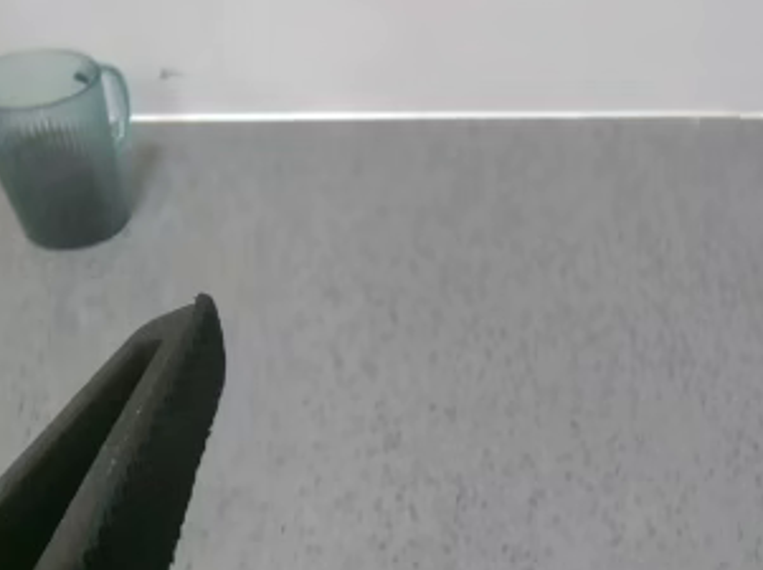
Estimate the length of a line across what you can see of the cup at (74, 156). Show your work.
Real size ~ 13.9 cm
Edge pixels: (21, 51), (113, 234)
Size in pixels = sqrt((113 - 21)**2 + (234 - 51)**2) = 205 px
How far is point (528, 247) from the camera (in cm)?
58.4
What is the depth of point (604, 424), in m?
0.47
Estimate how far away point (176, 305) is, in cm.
52.9
